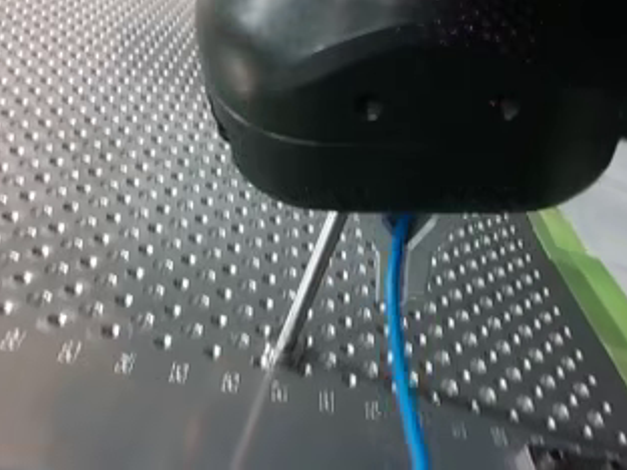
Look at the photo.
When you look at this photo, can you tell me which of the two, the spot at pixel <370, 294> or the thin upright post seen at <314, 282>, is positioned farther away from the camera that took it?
spot at pixel <370, 294>
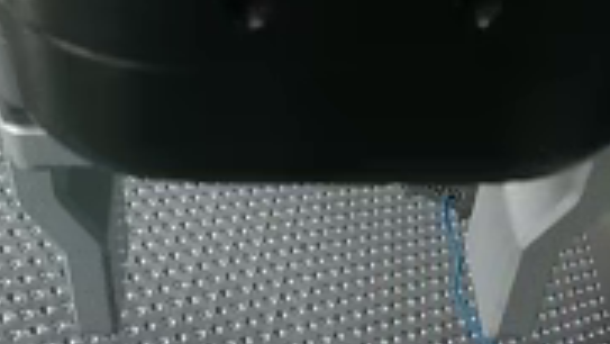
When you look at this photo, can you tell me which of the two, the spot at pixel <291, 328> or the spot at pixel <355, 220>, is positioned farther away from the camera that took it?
spot at pixel <355, 220>
